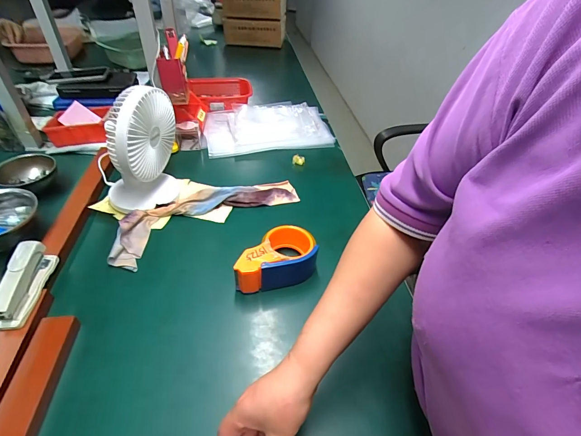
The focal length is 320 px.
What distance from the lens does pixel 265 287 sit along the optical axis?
0.527 meters

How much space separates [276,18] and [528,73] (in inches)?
57.73

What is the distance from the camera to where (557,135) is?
0.563ft

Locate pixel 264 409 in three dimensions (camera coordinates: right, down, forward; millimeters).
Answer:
(-25, 187, 316)

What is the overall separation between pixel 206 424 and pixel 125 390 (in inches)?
4.29

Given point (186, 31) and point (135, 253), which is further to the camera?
point (186, 31)

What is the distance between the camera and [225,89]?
105.7cm

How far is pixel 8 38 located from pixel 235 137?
1.119 metres

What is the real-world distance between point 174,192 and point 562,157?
0.685 meters

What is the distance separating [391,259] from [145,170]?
0.470 meters

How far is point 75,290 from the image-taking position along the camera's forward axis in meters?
0.512

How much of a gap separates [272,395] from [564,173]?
294 millimetres

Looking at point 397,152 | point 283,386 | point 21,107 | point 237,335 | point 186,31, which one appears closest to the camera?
point 283,386

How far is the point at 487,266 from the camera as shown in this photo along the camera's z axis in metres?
0.191

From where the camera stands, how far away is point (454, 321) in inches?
8.13

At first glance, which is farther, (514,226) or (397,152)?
(397,152)

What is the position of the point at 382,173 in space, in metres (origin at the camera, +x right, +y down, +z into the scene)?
(0.360, -0.173, 1.268)

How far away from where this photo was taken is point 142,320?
1.554 feet

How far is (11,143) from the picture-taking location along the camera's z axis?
2.575 ft

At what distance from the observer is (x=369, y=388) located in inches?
16.63

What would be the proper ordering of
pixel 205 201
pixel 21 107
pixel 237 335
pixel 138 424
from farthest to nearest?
1. pixel 21 107
2. pixel 205 201
3. pixel 237 335
4. pixel 138 424

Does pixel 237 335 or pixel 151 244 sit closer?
pixel 237 335

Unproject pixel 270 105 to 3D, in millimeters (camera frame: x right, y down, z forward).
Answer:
(-59, -327, 943)
